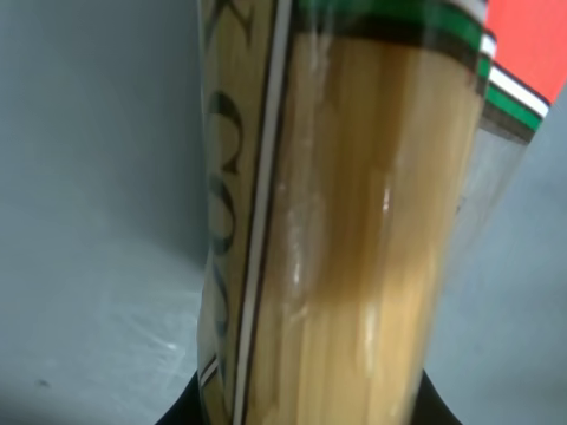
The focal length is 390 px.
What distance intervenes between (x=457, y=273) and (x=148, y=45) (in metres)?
0.103

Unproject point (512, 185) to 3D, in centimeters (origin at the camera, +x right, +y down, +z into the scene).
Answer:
(6.2, -0.7, 10.0)

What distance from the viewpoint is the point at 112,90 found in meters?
0.096

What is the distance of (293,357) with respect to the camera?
0.057 metres

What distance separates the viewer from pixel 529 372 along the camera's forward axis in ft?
0.391

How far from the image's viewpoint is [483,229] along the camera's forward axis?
0.105 m

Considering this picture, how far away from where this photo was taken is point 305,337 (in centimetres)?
5.7

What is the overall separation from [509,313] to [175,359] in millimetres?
103

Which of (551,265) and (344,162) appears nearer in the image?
(344,162)

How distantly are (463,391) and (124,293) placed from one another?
0.361ft

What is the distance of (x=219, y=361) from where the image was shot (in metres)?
0.064

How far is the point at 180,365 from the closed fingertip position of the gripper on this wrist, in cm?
4.4

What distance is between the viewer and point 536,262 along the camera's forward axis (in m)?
0.107

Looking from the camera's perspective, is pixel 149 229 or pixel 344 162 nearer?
pixel 344 162

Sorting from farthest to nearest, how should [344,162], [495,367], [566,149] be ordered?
1. [495,367]
2. [566,149]
3. [344,162]

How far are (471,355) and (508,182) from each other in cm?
5.6

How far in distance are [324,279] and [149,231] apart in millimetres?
66

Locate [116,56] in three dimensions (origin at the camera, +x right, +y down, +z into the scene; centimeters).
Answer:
(-4.0, -3.8, 9.3)

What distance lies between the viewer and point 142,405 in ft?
0.401

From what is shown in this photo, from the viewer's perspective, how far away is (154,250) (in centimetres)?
10.8

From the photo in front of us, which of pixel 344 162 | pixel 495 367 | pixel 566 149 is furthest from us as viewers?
pixel 495 367

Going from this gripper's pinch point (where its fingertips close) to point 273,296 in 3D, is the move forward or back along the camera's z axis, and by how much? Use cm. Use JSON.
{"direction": "back", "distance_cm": 3.7}

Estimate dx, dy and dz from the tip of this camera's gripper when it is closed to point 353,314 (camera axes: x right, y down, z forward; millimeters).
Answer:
(7, -19, -39)

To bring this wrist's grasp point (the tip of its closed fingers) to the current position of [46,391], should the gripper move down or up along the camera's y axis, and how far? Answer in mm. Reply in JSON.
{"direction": "down", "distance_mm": 21}

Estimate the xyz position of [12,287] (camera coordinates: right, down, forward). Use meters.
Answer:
(-0.076, 0.021, 0.111)

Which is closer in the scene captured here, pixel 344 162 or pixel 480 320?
pixel 344 162

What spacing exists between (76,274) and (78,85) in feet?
0.168
